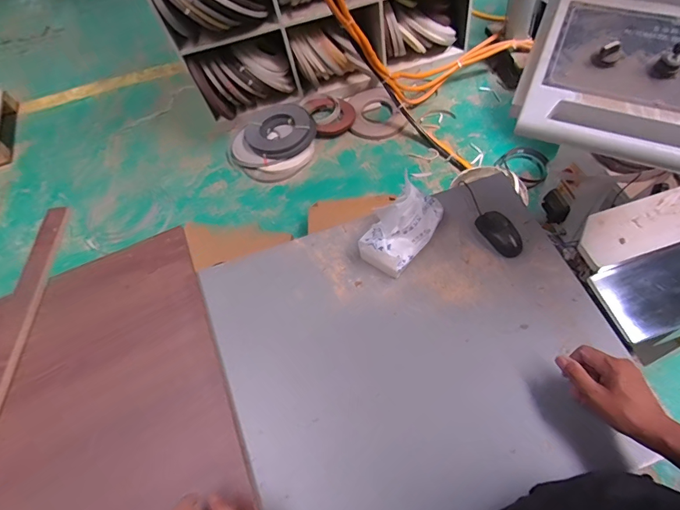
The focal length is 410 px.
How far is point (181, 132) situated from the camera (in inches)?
93.21

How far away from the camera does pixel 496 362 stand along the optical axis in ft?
2.217

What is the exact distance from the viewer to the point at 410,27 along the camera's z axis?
2067mm

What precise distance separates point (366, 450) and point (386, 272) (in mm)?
312

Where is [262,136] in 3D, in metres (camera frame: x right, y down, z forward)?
(-0.394, -0.618, 2.167)

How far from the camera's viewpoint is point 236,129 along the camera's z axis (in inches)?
88.22

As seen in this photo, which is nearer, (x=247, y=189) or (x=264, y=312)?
(x=264, y=312)

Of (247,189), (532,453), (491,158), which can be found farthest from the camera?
(247,189)

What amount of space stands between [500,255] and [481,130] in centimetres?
145.2

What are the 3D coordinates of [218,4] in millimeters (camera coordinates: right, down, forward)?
(-523, -1095, 1829)

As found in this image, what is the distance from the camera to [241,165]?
2.199 m

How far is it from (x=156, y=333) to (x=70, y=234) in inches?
62.05

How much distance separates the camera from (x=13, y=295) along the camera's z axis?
0.871m

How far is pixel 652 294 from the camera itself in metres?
0.665

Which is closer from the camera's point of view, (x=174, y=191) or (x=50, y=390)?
(x=50, y=390)

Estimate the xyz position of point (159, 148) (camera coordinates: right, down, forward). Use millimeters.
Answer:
(-990, -593, 2357)

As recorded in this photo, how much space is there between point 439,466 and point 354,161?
1726mm

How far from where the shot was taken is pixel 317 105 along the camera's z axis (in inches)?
89.10

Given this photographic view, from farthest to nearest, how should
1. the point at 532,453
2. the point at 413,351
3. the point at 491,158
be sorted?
the point at 491,158 → the point at 413,351 → the point at 532,453

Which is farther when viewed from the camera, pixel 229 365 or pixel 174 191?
pixel 174 191

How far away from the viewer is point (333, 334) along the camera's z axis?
735mm

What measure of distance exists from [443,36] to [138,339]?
2.025m

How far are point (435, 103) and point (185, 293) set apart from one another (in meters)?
1.784
